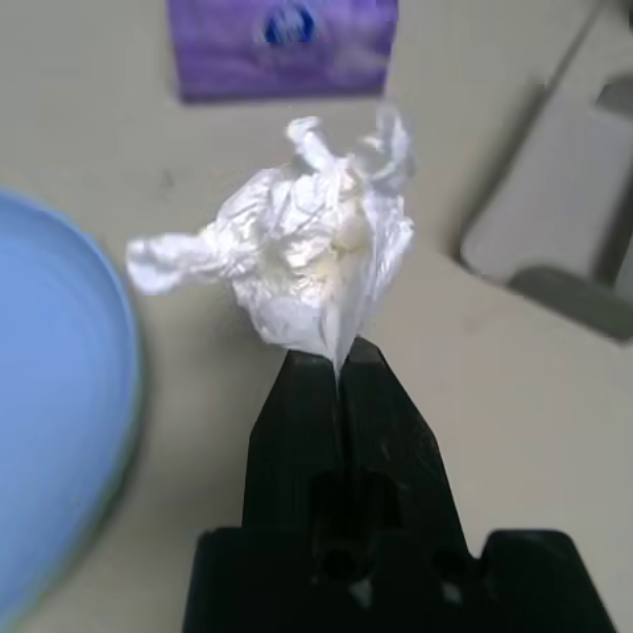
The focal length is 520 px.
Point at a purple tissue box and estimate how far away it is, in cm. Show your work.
Pixel: (240, 49)
Endpoints: (174, 50), (389, 50)
Size in pixels = 389 - 174 = 215 px
True size ≈ 11.4 cm
Depth = focal length × true size / size in pixels = 520 × 11.4 / 215 = 27.6 cm
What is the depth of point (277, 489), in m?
0.078
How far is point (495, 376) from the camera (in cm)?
21.7
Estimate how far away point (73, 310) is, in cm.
21.2
